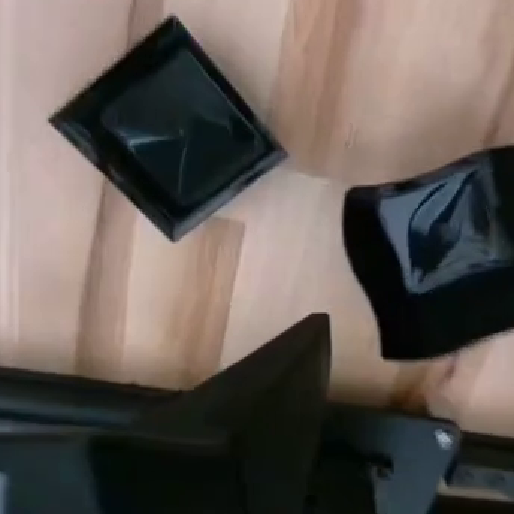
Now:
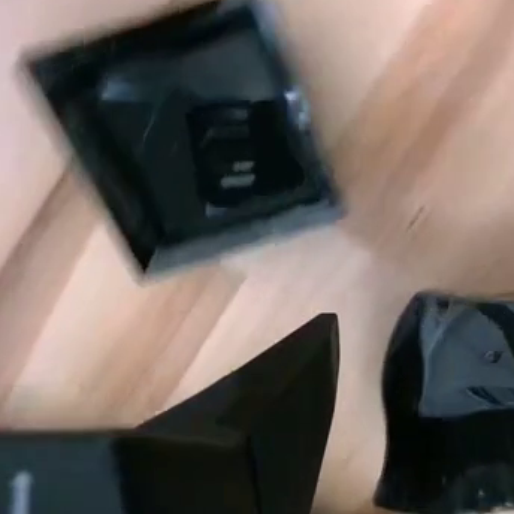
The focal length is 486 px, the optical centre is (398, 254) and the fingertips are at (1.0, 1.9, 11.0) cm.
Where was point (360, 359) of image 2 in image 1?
[343, 261]
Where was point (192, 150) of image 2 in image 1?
[175, 146]
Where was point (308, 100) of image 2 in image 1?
[240, 82]
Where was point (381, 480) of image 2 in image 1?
[381, 343]
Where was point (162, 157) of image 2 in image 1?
[157, 157]
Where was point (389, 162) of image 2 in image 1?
[311, 106]
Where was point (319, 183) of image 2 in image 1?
[264, 141]
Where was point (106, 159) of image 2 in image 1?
[122, 169]
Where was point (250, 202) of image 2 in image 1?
[226, 170]
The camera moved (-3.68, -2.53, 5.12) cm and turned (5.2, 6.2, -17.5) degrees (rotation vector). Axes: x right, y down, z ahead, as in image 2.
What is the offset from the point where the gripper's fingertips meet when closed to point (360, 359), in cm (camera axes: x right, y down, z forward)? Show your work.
Same point in image 1: (343, 261)
Lens distortion: small
With the camera's turn undone = (343, 261) rotated by (-5.2, -6.2, 17.5) degrees = (283, 280)
Disparity in y = 280 - 359 = -79 px
Pixels from centre = 280 - 254 = 26 px
Depth = (focal length × move down - pixels from centre × move ahead) / disparity = (486 × (-2.53) - 26 × 5.12) / (-79) = (-1229.58 - 133.12) / (-79) = -1362.7 / (-79) = 17.2 cm
Right of the camera = (x - centre x) × depth / focal length = (360 - 398) × 17.2 / 486 = -1.3 cm
Down from the camera = (y - centre y) × depth / focal length = (359 - 254) × 17.2 / 486 = 3.7 cm
Offset = (right, down, depth) - fingertips = (-1.3, 3.7, 17.2) - (1.0, 1.9, 11.0) = (-2.3, 1.8, 6.2) cm
If I closed now, would that point be between the fingertips? no
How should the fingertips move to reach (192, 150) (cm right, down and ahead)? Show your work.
Same point in image 1: (175, 146)
Lens distortion: small
With the camera's turn undone = (175, 146) rotated by (-5.2, -6.2, 17.5) degrees = (153, 115)
Disparity in x = 153 - 192 = -39 px
Pixels from centre = 153 - 398 = -245 px
Depth = (focal length × move right - pixels from centre × move ahead) / disparity = (486 × (-3.68) - (-245) × 5.12) / (-39) = (-1788.48 - (-1254.4)) / (-39) = -534.08 / (-39) = 13.7 cm
Right of the camera = (x - centre x) × depth / focal length = (192 - 398) × 13.7 / 486 = -5.8 cm
Down from the camera = (y - centre y) × depth / focal length = (150 - 254) × 13.7 / 486 = -2.9 cm
Offset = (right, down, depth) - fingertips = (-5.8, -2.9, 13.7) - (1.0, 1.9, 11.0) = (-6.8, -4.8, 2.7) cm
If I closed now, would that point be between the fingertips? no
